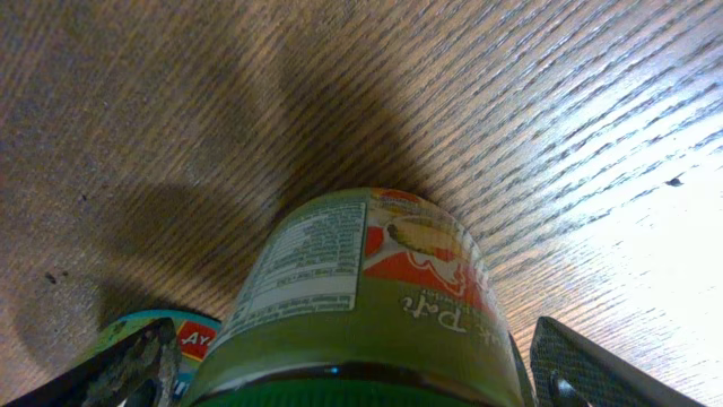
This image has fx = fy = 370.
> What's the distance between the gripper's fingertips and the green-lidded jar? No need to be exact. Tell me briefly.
I estimate 4 cm.
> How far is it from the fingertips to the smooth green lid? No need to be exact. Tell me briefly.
My estimate: 5 cm.
